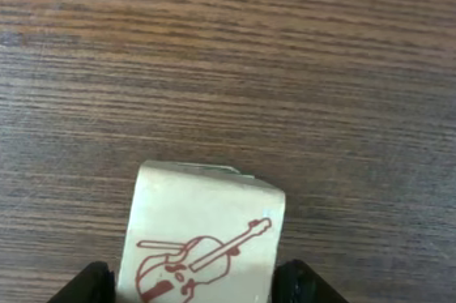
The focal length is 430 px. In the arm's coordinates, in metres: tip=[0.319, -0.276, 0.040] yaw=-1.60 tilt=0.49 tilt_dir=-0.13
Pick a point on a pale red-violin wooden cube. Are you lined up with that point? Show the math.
Pale red-violin wooden cube: at (200, 250)
Where the gripper would land: (196, 284)
Offset right in the picture ≈ 0.001 m
Offset up in the picture ≈ 0.009 m
Picture right, in the arm's axes = (cos(yaw), sin(yaw)) = (cos(-1.60), sin(-1.60)) = (-0.029, -1.000)
Picture up, in the arm's axes = (-sin(yaw), cos(yaw)) = (1.000, -0.029)
Move = offset right × picture right + offset up × picture up = 0.001 × (-0.029, -1.000) + 0.009 × (1.000, -0.029) = (0.009, -0.001) m
New position = tip + move = (0.319, -0.276) + (0.009, -0.001) = (0.328, -0.277) m
Distance to move = √(0.009² + (-0.001)²) = 0.009 m
Lined up (within 0.02 m)? 0.009 < 0.02, so yes
